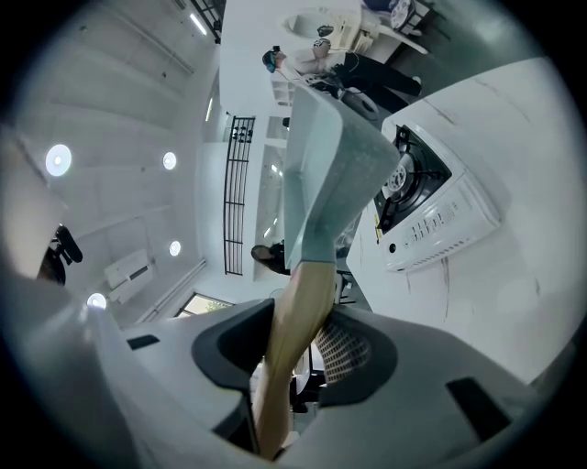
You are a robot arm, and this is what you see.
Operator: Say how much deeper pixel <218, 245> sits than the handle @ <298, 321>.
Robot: 5.08m.
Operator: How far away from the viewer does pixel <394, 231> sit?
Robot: 0.28m.
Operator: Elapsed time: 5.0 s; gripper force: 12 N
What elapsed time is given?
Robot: 5.0 s
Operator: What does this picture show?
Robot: A gripper holds a wooden-handled utensil with a grey-green head near a white and black gas stove on a white surface, with a person in the background of a bright room.
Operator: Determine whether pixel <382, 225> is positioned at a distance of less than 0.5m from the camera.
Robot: Yes.
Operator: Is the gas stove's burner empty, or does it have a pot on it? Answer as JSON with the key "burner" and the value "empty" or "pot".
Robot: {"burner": "empty"}
